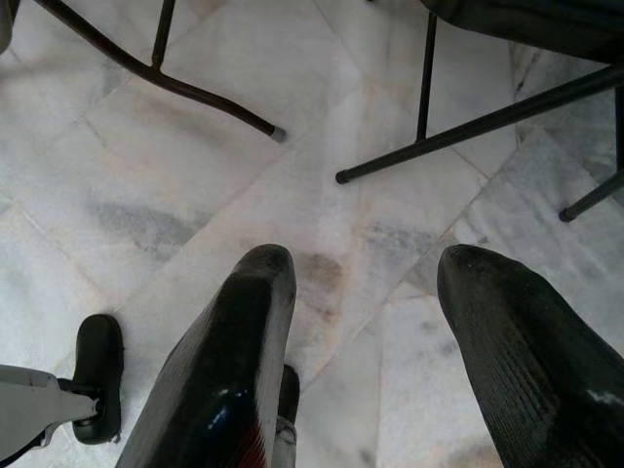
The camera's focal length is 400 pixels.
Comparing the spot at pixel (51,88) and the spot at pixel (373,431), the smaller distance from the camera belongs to the spot at pixel (373,431).
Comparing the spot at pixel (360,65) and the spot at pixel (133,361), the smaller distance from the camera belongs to the spot at pixel (133,361).
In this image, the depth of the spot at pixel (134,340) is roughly 0.647 meters.
